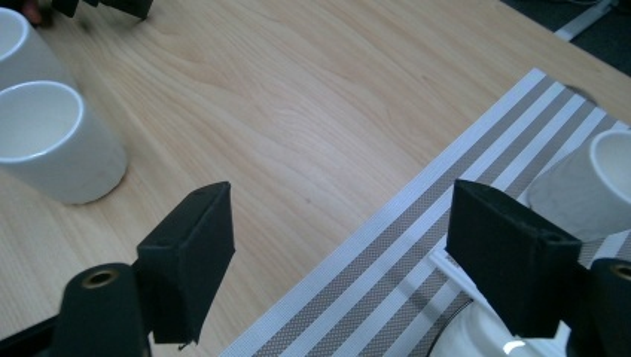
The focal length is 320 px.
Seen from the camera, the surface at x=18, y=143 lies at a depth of 215 mm.
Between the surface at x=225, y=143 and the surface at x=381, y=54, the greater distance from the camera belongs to the surface at x=381, y=54.
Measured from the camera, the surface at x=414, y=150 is 291 mm away.
